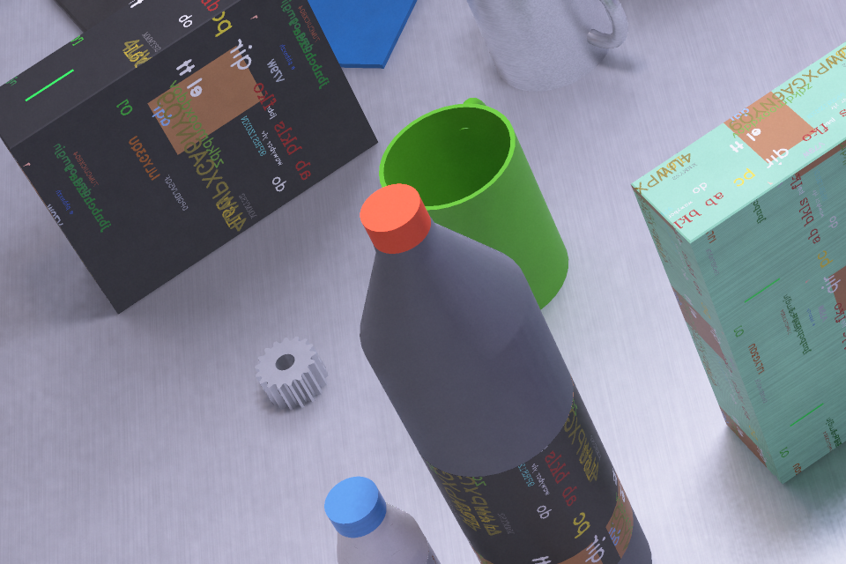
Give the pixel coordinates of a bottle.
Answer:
(488, 396)

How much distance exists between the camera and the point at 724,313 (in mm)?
1235

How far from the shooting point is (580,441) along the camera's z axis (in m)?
1.232

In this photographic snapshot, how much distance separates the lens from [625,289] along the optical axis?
58.02 inches

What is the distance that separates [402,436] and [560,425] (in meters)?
0.259

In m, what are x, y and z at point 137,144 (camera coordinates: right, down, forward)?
(-0.183, -0.088, 1.540)

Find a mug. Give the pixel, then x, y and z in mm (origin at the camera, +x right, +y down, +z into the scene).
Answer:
(463, 166), at (25, -72, 1500)

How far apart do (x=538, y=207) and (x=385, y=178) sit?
9.5 cm

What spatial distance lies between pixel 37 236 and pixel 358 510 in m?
0.526

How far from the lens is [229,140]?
1574 millimetres

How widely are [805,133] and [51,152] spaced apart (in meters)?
0.520

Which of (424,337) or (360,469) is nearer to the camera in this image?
(424,337)

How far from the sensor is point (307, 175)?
63.86 inches

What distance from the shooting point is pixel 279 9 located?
1.535 metres

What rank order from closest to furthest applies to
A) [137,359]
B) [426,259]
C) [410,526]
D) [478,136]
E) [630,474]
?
1. [426,259]
2. [410,526]
3. [630,474]
4. [478,136]
5. [137,359]

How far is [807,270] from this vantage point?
1.247 m

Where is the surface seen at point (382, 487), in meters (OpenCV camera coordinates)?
(-0.024, 0.123, 1.435)

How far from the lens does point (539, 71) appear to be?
63.04 inches

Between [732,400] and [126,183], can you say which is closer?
[732,400]
